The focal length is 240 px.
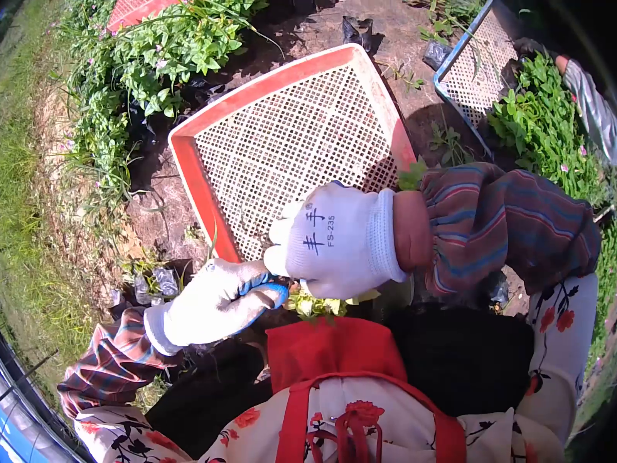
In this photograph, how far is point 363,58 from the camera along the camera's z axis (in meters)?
0.327

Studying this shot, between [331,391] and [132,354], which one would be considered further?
[331,391]

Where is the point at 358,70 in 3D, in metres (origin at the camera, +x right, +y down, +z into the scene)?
(0.106, -0.309, 0.372)

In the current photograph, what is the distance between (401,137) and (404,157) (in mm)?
38

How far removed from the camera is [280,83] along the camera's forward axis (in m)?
0.382

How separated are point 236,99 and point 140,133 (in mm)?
256

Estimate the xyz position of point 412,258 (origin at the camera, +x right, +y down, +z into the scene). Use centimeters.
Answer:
(7.6, 1.9, 16.0)

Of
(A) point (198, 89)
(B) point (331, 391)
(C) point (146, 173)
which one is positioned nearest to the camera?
(B) point (331, 391)

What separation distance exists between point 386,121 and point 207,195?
392 mm

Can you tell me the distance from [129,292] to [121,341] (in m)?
0.540

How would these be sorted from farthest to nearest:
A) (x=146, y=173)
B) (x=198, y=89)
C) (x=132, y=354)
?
1. (x=146, y=173)
2. (x=198, y=89)
3. (x=132, y=354)

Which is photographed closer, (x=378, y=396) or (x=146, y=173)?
(x=378, y=396)

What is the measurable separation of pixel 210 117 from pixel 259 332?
0.490 metres

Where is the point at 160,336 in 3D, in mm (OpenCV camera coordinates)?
(-133, 96, 169)

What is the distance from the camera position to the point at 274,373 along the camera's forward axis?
0.343m

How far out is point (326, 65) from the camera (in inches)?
14.28

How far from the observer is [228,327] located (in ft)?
0.615

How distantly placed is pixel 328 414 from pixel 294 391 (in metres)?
0.063

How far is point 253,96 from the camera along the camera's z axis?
1.317 feet

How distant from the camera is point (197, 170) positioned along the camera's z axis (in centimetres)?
45.3

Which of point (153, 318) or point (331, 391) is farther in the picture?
point (331, 391)

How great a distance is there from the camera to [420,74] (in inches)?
14.62

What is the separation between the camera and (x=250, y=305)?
0.638ft
